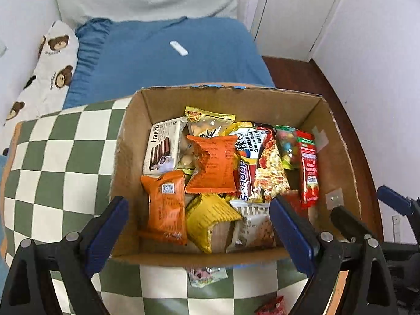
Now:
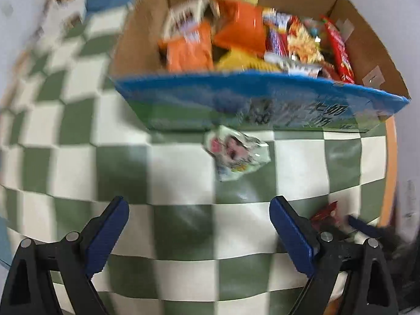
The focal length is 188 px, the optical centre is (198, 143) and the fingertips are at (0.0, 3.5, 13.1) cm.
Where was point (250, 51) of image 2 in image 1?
[219, 193]
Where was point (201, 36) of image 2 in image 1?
[176, 186]
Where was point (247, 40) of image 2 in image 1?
[217, 185]
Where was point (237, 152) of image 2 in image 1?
[202, 274]
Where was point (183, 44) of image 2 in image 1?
[160, 194]
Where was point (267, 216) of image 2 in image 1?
[225, 306]
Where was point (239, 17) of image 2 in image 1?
[210, 165]
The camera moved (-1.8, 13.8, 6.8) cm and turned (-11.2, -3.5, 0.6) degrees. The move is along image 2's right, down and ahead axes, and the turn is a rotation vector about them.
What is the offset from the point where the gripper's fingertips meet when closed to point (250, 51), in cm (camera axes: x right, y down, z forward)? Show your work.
Match in image 1: (219, 193)
Lens distortion: too large to triangulate
Estimated depth ≈ 21.4 cm
Right of the camera ≈ 6.8 cm
Down from the camera ≈ -11.8 cm
Offset = (right, down, depth) − fingertips = (6.8, -11.8, 21.4) − (0.0, 3.5, 13.1) = (6.8, -15.3, 8.3) cm
If I closed now, would that point be between the fingertips? no
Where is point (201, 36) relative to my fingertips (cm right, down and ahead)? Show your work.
Match in image 1: (176, 186)
Lens distortion: too large to triangulate
Estimated depth ≈ 20.0 cm
Right of the camera ≈ 0.4 cm
Down from the camera ≈ -13.0 cm
Offset = (right, down, depth) − fingertips = (0.4, -13.0, 20.0) − (0.0, 3.5, 13.1) = (0.4, -16.5, 6.9) cm
If I closed now, would that point be between the fingertips? no
